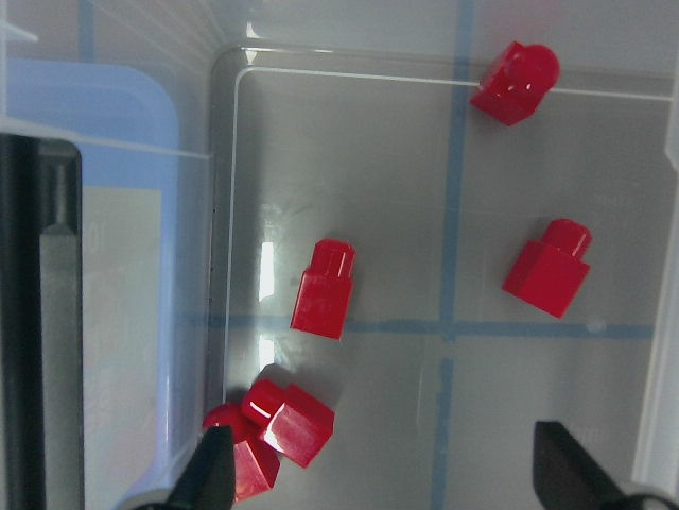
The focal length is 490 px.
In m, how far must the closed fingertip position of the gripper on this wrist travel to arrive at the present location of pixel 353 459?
0.201

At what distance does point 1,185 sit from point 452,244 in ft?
0.819

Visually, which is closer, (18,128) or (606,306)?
(18,128)

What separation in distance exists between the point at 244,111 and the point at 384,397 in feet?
0.695

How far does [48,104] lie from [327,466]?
11.01 inches

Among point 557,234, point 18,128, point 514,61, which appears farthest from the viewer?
point 557,234

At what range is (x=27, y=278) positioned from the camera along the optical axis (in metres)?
0.158

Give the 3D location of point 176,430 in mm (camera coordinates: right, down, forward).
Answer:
(-104, 109, 309)

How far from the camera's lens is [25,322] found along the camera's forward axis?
16.0 cm

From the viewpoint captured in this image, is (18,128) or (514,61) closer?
(18,128)

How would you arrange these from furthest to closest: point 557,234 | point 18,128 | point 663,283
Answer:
1. point 663,283
2. point 557,234
3. point 18,128

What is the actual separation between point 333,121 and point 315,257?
89 mm

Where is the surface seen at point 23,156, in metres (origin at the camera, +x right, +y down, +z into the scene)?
(-0.099, -0.031, 0.153)

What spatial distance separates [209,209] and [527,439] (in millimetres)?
267

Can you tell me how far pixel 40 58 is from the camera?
0.164 meters

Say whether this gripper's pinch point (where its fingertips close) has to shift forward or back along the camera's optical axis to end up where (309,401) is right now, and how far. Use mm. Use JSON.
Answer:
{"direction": "forward", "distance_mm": 166}

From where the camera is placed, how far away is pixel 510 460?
1.126 ft

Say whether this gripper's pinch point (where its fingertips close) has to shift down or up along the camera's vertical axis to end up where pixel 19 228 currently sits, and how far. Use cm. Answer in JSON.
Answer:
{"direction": "up", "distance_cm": 6.6}

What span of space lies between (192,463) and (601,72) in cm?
32.3

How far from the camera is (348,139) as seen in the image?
31.7 centimetres

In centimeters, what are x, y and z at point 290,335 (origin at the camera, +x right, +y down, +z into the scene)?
(-3.5, 5.3, 33.3)

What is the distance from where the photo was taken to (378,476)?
1.129 feet

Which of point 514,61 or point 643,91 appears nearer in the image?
point 514,61

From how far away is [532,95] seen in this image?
26.6cm

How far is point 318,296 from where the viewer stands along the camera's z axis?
29.4 centimetres

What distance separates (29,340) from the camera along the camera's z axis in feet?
0.529

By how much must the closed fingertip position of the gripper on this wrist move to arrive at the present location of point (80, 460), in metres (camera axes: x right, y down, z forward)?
(-0.107, 0.016, 0.018)
